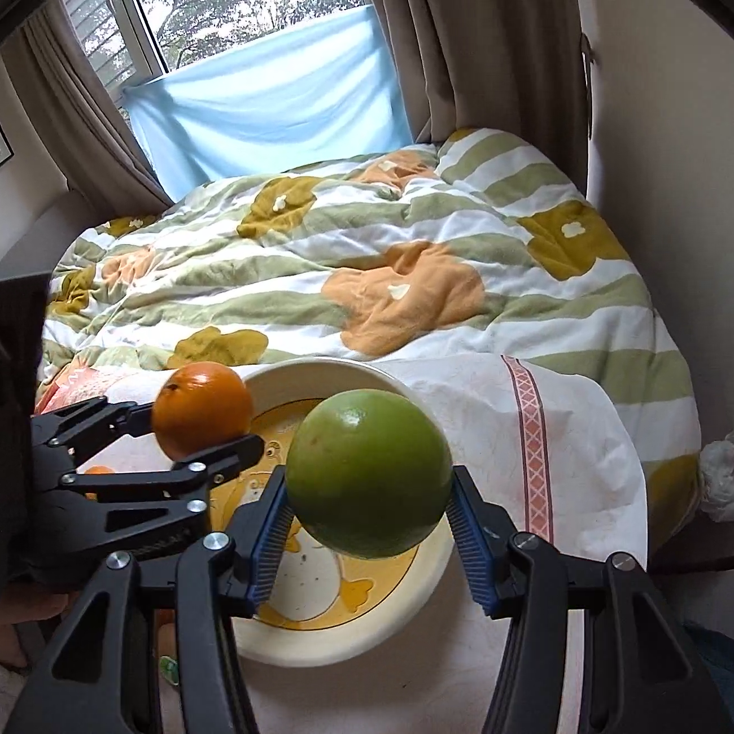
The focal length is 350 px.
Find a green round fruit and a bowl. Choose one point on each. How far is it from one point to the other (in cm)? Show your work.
Green round fruit: at (369, 464), depth ≈ 8.6 cm
Bowl: at (332, 605), depth ≈ 17.4 cm
Gap in the image plane ≈ 11.1 cm
Depth gap = 17.4 - 8.6 = 8.8 cm
Straight-line distance = √(gap in the image plane² + depth gap²) = √(11.1² + 8.8²) = 14.2 cm
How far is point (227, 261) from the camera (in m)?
0.726
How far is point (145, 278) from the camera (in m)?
0.825
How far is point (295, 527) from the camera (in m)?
0.206
